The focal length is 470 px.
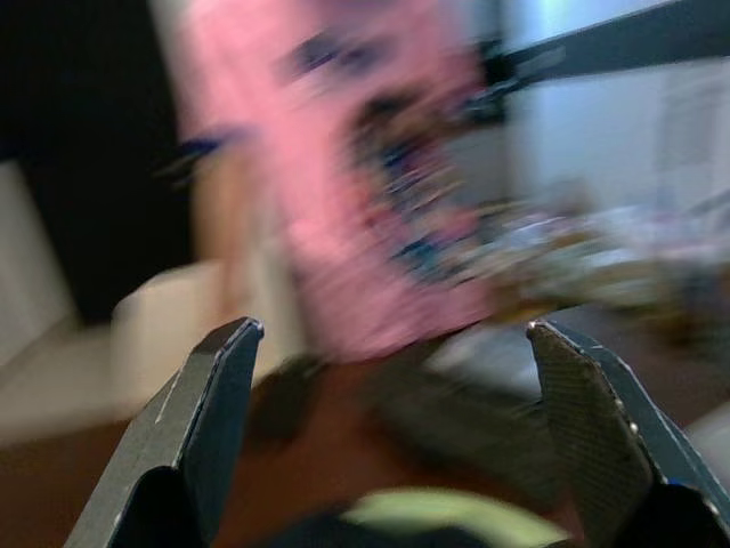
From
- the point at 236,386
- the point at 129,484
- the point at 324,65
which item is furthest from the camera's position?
the point at 324,65

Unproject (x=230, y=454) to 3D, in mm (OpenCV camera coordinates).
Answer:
(-27, 36, 90)

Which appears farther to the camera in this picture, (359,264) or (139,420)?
(359,264)

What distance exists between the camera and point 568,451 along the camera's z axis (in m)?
0.10

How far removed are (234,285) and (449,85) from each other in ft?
1.82

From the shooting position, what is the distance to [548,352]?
0.10 metres

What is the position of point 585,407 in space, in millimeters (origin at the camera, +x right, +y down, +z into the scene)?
(40, 25, 86)

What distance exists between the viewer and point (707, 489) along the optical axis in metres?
0.06

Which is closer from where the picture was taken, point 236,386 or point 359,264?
point 236,386

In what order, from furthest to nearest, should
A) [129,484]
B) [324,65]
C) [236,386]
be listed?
[324,65], [236,386], [129,484]

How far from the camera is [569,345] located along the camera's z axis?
0.308 feet

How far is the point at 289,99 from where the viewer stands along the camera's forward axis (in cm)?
81.6

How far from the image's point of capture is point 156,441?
0.07m

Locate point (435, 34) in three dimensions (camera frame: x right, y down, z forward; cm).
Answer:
(12.4, -44.0, 86.4)

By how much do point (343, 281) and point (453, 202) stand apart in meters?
0.26

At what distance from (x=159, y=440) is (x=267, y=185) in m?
0.81

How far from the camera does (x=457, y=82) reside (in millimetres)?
897

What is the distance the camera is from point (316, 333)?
0.90 m

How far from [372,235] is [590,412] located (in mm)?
777

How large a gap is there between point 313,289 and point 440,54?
50.1 cm

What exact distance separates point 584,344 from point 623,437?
2.3 centimetres

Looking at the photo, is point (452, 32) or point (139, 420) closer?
point (139, 420)

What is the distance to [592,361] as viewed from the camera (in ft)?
0.28
